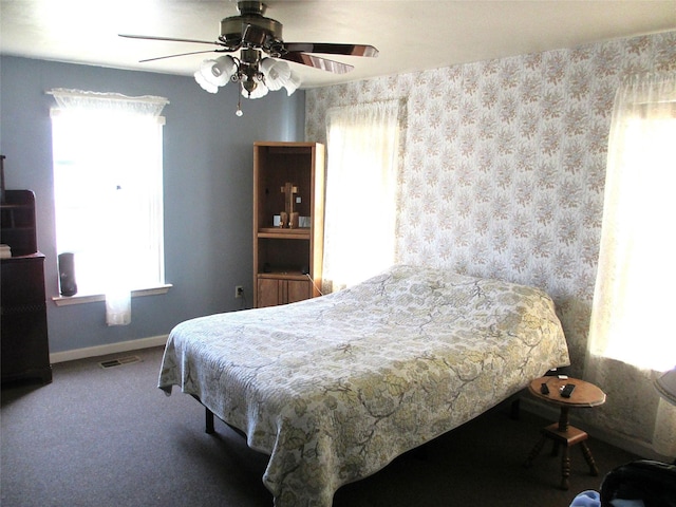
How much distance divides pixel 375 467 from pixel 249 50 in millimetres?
1982

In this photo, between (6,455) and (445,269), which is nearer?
(6,455)

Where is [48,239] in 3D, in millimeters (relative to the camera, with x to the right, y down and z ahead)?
(-2278, -112, 3965)

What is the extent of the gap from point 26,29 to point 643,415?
4271mm

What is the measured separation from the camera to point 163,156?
4434 mm

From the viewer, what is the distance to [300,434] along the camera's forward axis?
6.65ft

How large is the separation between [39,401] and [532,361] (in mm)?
3183

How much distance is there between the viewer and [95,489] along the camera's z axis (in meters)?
2.47

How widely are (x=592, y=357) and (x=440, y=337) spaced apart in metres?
1.01

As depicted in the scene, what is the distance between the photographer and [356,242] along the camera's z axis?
4566mm

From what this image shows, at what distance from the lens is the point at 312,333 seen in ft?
9.82

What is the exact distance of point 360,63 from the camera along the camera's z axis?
3.80m

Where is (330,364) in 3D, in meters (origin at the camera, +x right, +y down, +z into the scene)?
(-0.04, 0.54, 2.46)

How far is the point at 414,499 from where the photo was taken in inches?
98.0

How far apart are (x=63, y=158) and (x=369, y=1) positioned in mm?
2874

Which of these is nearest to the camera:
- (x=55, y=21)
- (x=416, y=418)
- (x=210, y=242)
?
(x=416, y=418)

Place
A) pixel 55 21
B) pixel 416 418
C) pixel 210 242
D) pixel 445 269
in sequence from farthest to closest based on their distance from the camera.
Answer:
1. pixel 210 242
2. pixel 445 269
3. pixel 55 21
4. pixel 416 418

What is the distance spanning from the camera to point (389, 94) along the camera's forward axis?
14.0 ft

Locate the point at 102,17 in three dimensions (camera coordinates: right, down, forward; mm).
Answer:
(-1271, -1277, 2729)

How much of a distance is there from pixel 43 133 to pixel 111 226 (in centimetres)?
86

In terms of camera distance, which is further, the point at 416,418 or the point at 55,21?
the point at 55,21

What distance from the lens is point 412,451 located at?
112 inches

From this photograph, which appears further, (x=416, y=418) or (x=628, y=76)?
(x=628, y=76)
